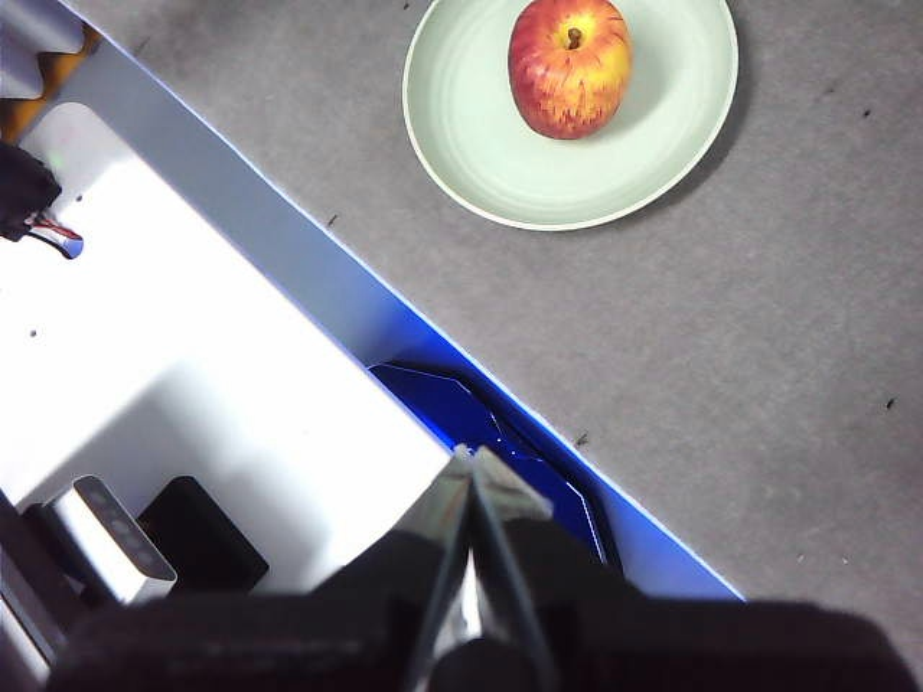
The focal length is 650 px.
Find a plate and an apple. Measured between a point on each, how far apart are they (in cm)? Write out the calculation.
Plate: at (521, 179), depth: about 41.4 cm
Apple: at (568, 43), depth: about 35.4 cm
Gap across the image: about 6.2 cm
Depth gap = 41.4 - 35.4 = 6.0 cm
Distance = sqrt(gap across the image^2 + depth gap^2) = sqrt(6.2^2 + 6.0^2) = 8.6 cm
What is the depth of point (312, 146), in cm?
45.4
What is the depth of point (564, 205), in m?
0.402
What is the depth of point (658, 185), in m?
0.379
